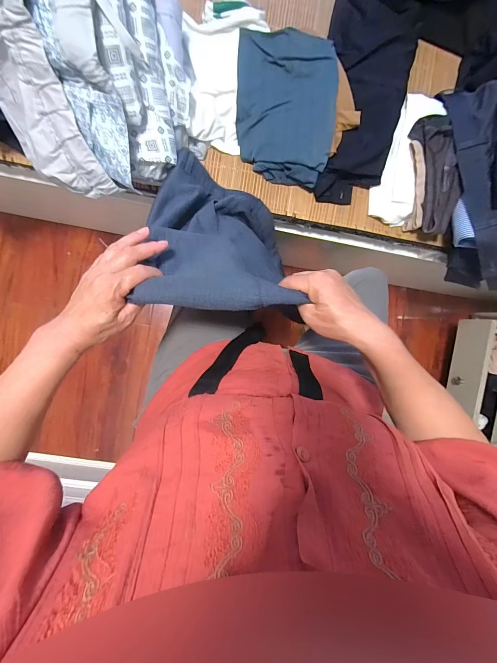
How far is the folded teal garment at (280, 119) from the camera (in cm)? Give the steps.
Opposite edges: (289, 28), (284, 185)
Physical size ≈ 30.5 cm
Apparent size = sqrt((289 - 284)^2 + (185 - 28)^2) = 157 px
Focal length ≈ 300 px
Distance from the camera = focal length * physical size / apparent size = 300 * 30.5 / 157 = 58.3 cm
